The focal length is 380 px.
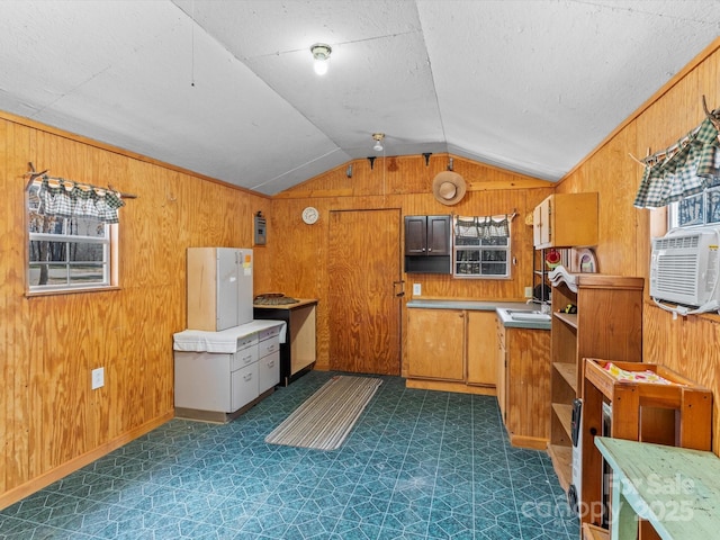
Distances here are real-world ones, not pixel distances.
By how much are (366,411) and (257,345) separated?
126 cm

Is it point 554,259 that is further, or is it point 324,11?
point 554,259

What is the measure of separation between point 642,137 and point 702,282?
3.35 ft

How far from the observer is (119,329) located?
2.97 m

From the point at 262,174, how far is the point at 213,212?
754mm

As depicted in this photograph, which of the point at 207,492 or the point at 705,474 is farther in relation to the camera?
the point at 207,492

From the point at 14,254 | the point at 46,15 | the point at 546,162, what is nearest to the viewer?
the point at 46,15

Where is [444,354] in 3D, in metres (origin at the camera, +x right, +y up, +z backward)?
(0.94, -0.94, -4.17)

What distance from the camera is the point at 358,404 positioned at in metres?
3.83

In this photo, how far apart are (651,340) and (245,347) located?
122 inches

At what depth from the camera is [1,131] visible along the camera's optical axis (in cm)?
220

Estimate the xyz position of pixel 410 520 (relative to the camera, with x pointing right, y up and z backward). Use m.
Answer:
(0.28, -1.40, -2.11)

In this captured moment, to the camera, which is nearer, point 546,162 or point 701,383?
point 701,383

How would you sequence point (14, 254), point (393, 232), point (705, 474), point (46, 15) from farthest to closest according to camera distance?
point (393, 232), point (14, 254), point (46, 15), point (705, 474)

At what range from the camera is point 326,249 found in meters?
5.06

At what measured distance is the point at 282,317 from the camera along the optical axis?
4.37 m

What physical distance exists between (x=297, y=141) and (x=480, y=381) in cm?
319

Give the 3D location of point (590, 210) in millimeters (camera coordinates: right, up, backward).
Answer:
(1673, 430, -2736)

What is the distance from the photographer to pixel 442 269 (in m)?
4.58

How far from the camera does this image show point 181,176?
361 centimetres

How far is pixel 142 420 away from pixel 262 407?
1.05 metres

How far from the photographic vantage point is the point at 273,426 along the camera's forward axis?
10.9 feet

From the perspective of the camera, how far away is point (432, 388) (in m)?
4.26
